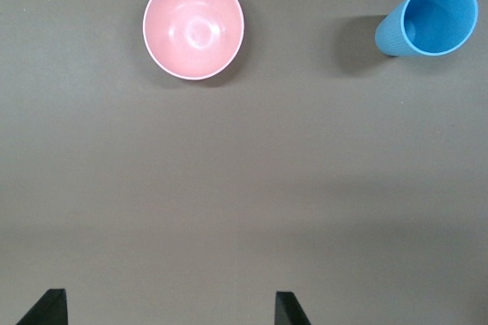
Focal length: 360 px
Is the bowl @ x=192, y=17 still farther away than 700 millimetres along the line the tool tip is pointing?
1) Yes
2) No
2
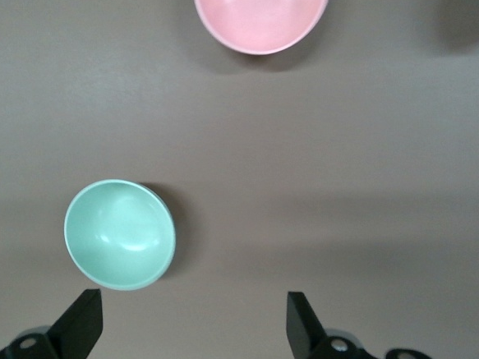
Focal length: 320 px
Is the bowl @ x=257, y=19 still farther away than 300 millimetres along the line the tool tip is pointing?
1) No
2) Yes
1
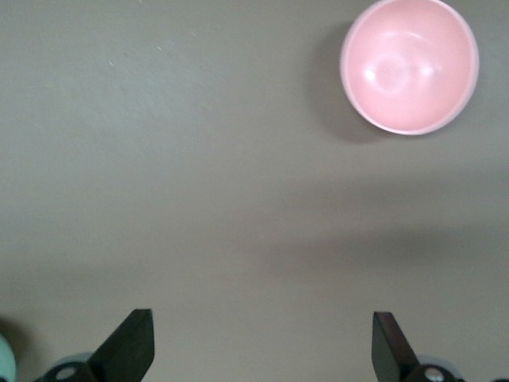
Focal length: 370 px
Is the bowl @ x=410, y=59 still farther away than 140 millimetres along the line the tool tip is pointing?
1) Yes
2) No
1
